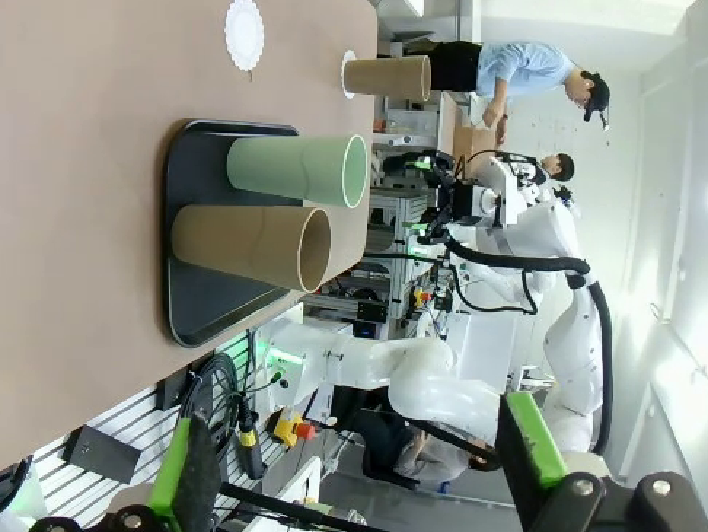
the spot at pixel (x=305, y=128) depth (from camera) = 845 mm
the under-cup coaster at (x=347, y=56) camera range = 986 mm
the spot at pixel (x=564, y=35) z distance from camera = 3844 mm
